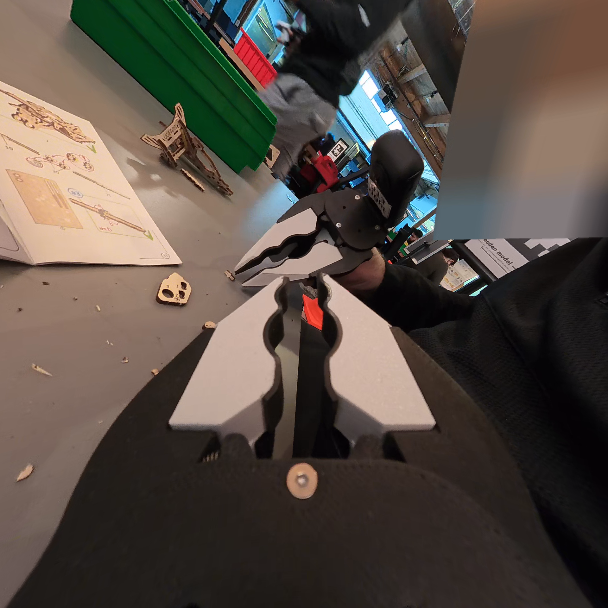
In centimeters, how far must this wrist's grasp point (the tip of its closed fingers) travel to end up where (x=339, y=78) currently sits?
152.9

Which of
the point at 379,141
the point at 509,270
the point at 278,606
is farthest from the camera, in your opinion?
the point at 509,270

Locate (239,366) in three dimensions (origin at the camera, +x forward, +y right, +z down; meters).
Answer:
(0.079, -0.020, 0.019)

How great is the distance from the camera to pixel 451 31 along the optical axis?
3.093 m

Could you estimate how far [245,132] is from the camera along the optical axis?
41.4 cm

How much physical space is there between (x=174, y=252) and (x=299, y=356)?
0.152 m

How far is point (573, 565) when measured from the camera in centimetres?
12.3

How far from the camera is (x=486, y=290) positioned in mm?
288

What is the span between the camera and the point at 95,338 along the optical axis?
13.0 centimetres

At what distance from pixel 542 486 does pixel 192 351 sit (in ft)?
0.639

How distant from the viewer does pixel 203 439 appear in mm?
60

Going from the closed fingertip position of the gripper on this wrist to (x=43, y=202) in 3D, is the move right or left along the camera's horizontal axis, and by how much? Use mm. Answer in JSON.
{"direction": "left", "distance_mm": 154}

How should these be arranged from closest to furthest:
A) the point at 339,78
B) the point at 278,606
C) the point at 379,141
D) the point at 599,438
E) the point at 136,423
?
the point at 278,606 < the point at 136,423 < the point at 599,438 < the point at 379,141 < the point at 339,78

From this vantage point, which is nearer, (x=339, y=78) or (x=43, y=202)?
(x=43, y=202)

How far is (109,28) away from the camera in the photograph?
0.335 meters

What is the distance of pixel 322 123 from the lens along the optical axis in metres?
1.311

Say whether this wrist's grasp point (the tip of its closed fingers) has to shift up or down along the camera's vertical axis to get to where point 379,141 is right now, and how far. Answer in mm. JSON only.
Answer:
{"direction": "up", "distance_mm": 111}

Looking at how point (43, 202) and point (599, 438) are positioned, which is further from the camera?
point (43, 202)

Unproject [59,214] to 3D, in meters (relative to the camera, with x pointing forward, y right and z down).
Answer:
(0.154, -0.147, -0.054)

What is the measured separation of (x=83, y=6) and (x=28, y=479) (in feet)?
1.729

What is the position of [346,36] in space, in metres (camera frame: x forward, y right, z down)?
(1.114, 0.187, -1.166)

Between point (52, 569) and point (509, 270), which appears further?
point (509, 270)

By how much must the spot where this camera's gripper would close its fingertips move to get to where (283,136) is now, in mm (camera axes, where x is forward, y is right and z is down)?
(1191, -108, -869)

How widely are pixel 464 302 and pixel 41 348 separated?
1.413 ft

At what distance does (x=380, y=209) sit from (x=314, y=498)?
0.264 meters

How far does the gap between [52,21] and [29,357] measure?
1.412 ft

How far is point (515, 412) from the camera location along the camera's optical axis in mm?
169
